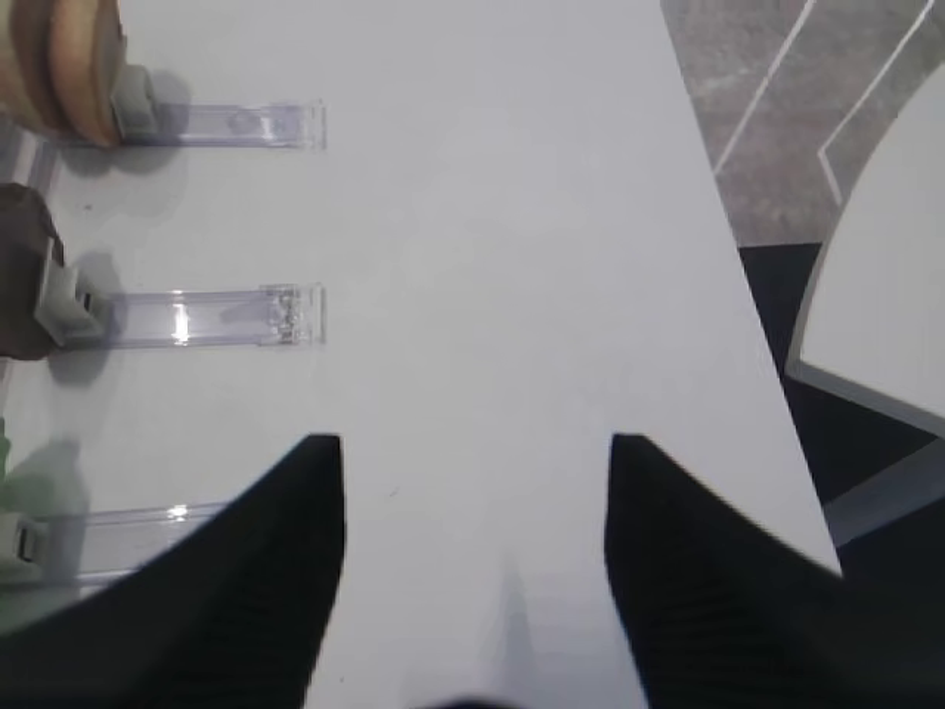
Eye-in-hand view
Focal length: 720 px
gripper tip distance to the patty @ [24, 282] = 32.1 cm
